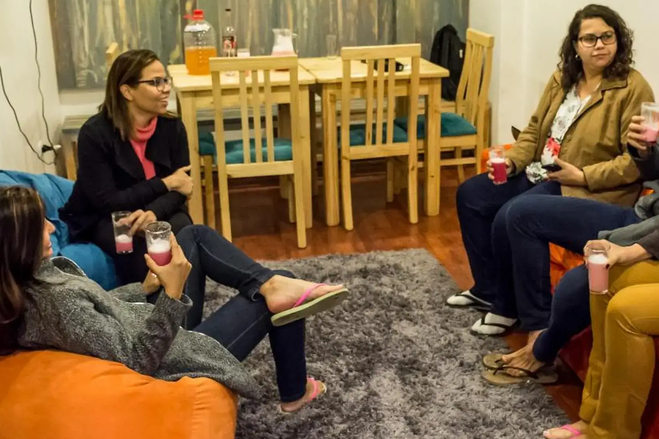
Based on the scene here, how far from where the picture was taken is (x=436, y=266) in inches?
150

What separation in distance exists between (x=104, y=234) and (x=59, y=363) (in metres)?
1.20

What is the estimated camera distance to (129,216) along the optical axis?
8.66 feet

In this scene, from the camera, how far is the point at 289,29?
541cm

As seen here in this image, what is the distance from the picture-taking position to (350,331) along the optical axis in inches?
125

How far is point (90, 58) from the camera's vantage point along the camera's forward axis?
17.5ft

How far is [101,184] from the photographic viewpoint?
3.05m

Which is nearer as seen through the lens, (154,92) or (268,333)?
(268,333)

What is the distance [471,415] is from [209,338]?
34.3 inches

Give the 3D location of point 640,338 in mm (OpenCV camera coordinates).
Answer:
(796, 305, 2177)

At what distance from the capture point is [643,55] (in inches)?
154

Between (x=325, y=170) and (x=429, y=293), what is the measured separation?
1.12m

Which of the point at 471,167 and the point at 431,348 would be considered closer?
the point at 431,348

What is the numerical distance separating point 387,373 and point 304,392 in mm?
334

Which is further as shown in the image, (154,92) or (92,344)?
(154,92)

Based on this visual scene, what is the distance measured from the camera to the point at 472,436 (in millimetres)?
2508

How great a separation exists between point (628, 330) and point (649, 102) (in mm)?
1121

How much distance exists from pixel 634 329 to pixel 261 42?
374 cm

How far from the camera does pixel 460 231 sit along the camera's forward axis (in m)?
4.00

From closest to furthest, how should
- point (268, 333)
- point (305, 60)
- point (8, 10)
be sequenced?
point (268, 333)
point (8, 10)
point (305, 60)

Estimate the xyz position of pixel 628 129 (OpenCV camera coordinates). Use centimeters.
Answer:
(102, -31, 286)

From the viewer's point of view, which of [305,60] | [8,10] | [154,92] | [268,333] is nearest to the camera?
[268,333]

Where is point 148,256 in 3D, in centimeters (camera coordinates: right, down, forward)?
(-44, 9, 213)
